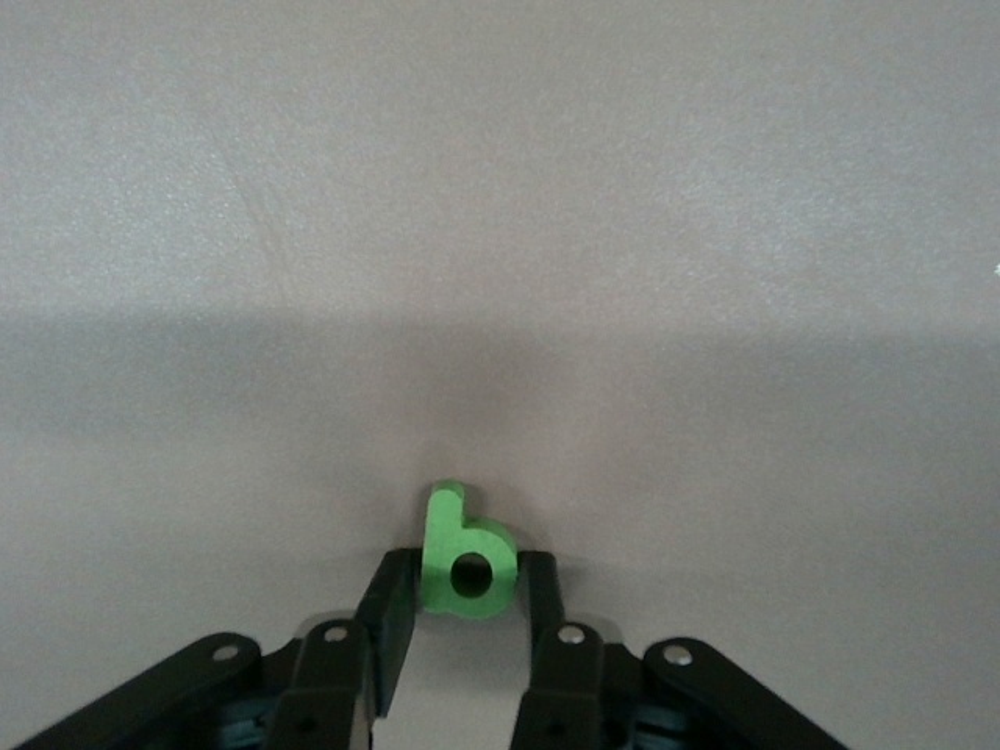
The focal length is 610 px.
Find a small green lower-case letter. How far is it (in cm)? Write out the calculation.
Location: (471, 553)
Opposite edges: (423, 545), (516, 555)
Size in the image = √((516 - 423)² + (555 - 545)²) = 94 px
Real size ≈ 2.3 cm
Depth = focal length · real size / size in the image = 610 · 2.3 / 94 = 14.9 cm
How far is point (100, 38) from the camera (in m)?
0.140
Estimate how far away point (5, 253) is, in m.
0.149
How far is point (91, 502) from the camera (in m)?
0.158
